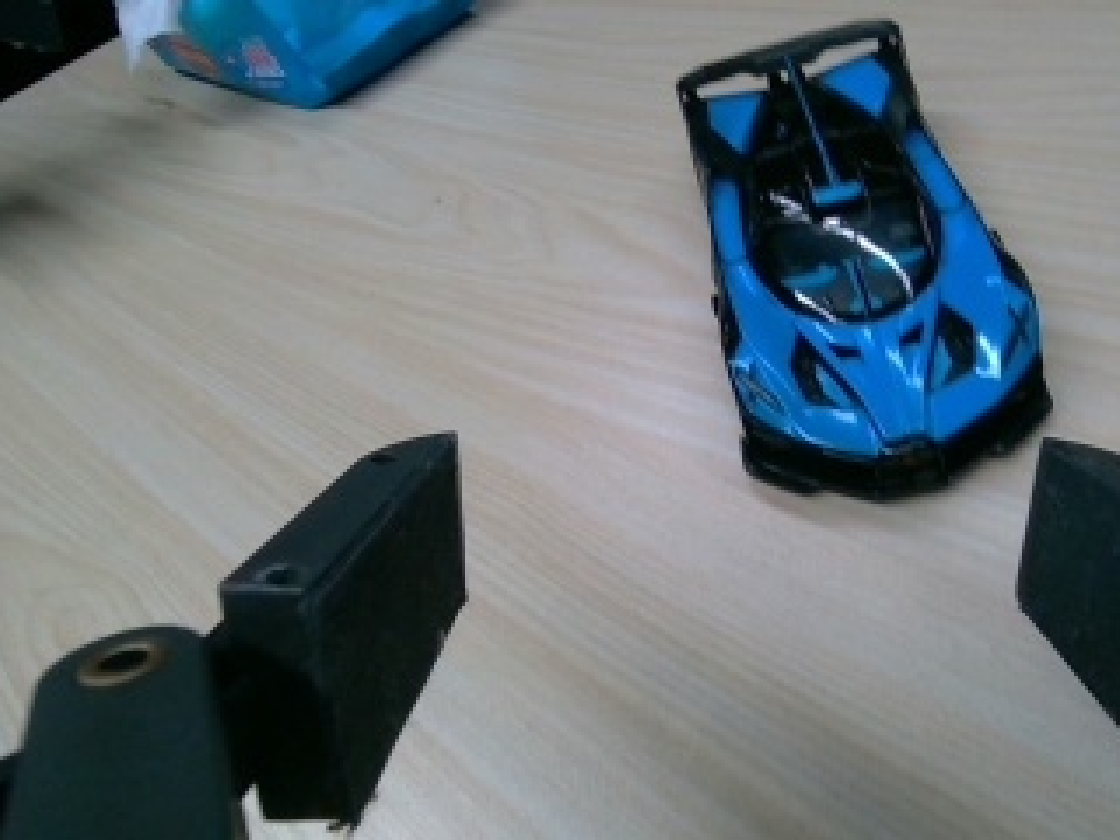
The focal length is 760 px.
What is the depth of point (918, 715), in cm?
13.1
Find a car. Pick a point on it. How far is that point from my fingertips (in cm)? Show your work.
Where the fingertips would meet: pixel (727, 464), depth ≈ 11.2 cm
Car: pixel (873, 302), depth ≈ 16.4 cm
Forward = object depth − fingertip depth = 16.4 − 11.2 = 5.2 cm
Right of the fingertips ≈ 3.6 cm
Down from the fingertips ≈ -3.2 cm
Distance = √(forward² + right² + down²) = √(5.2² + 3.6² + (-3.2)²) = 7.1 cm
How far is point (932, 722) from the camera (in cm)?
13.0
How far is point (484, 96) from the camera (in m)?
0.34
